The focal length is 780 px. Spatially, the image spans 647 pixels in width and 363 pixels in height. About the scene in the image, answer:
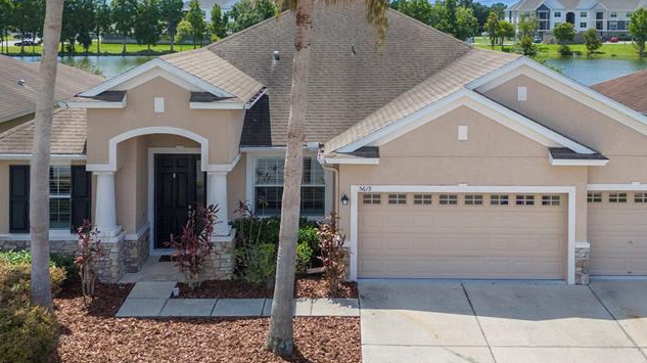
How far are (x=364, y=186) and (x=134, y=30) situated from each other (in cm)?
5607

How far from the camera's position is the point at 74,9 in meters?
61.5

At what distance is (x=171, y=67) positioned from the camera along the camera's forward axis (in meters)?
15.0

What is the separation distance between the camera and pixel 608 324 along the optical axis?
12.7 meters

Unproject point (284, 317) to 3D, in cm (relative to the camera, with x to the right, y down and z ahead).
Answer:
(-55, 194, 1119)

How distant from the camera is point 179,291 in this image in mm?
14440

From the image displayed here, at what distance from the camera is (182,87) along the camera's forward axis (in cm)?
1514

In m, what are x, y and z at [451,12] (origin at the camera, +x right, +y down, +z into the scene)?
(11.58, -15.28, 70.28)

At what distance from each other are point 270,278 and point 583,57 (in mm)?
68885

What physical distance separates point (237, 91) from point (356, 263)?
4558mm

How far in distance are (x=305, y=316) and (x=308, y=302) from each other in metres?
0.79

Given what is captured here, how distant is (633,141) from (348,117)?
6.20 meters

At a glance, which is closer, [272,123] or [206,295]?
[206,295]

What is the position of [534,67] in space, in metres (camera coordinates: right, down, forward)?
(4.16, -2.24, 15.26)

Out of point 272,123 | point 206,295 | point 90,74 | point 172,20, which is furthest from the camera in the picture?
point 172,20

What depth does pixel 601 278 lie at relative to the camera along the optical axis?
15.3 meters

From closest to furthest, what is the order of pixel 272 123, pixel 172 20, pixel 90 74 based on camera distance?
1. pixel 272 123
2. pixel 90 74
3. pixel 172 20

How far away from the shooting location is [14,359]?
31.2ft

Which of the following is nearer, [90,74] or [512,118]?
[512,118]

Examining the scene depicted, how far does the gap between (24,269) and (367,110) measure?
8.58 metres

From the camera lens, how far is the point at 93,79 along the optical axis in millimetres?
31448

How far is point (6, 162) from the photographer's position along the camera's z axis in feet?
52.3
